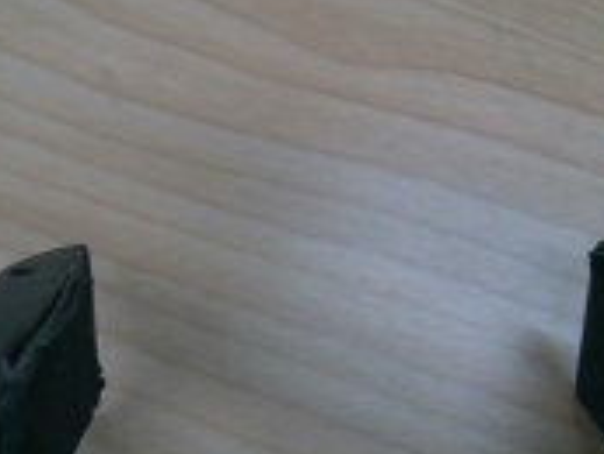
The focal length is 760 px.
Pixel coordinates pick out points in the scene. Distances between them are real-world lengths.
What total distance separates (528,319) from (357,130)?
1.59 inches

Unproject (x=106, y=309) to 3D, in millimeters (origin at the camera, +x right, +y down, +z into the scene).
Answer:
(-29, 12, 113)

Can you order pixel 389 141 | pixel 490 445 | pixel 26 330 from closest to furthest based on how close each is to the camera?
1. pixel 26 330
2. pixel 490 445
3. pixel 389 141

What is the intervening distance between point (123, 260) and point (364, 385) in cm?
4.1

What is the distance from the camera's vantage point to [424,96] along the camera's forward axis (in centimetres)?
12.9

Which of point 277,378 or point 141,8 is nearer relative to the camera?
point 277,378

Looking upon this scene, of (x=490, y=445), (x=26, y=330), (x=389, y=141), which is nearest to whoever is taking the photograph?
(x=26, y=330)

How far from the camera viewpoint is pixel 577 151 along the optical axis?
4.92 inches

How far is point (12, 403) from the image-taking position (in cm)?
6.4

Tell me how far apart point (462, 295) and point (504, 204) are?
1.7cm

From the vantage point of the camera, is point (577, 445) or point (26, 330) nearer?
point (26, 330)

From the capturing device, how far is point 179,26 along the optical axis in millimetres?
136

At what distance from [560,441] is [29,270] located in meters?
0.073

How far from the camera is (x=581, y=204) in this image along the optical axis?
121 mm

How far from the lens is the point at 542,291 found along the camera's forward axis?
4.50 inches

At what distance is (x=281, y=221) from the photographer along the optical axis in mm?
119

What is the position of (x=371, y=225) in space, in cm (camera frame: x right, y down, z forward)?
(1.1, 0.0, 11.9)

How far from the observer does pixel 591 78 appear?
131 mm

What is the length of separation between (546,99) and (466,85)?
1.3cm

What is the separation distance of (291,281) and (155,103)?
0.040 m

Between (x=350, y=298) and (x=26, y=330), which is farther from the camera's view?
(x=350, y=298)

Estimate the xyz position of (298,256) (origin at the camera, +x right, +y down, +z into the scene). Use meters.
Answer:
(-0.001, 0.005, 0.117)

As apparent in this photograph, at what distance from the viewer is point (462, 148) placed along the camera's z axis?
0.410 ft
